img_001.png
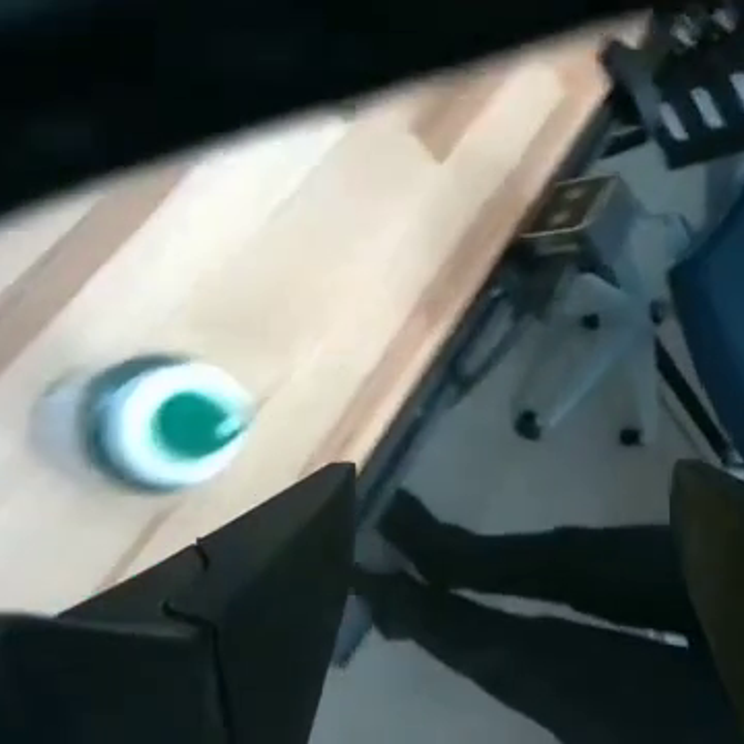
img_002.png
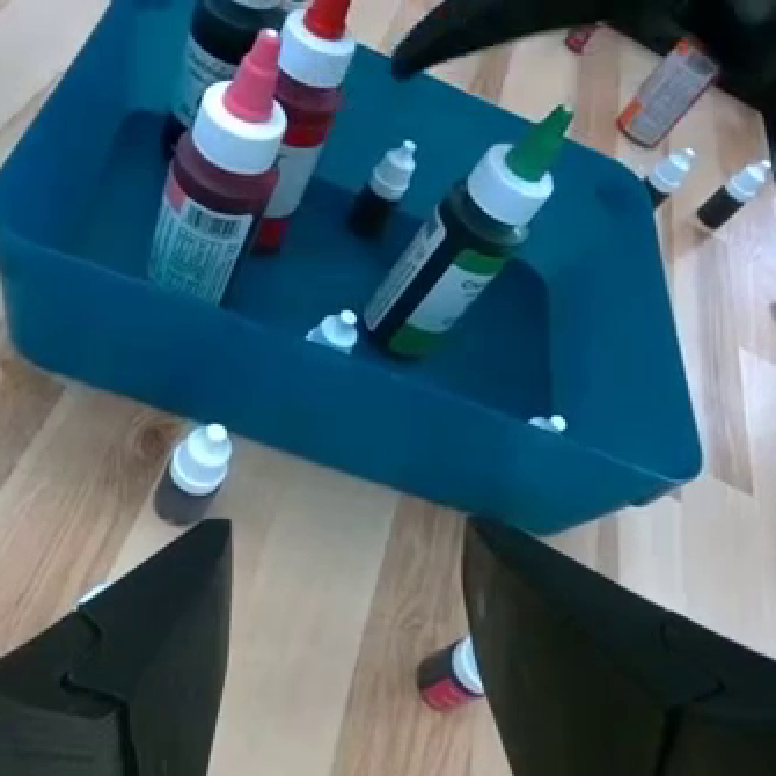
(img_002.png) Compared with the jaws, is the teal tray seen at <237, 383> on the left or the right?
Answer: Left.
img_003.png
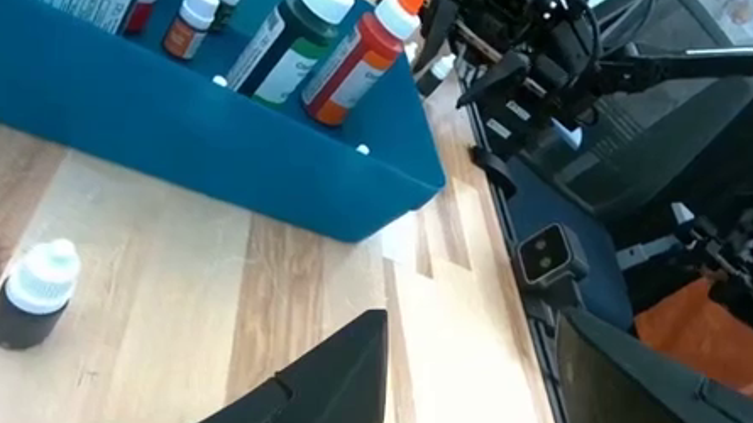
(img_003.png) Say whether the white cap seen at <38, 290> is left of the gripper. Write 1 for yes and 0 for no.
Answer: 1
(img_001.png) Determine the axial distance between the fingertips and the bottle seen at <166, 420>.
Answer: 11.1 cm.
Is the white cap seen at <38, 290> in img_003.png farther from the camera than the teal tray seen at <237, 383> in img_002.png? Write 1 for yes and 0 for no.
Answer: 0
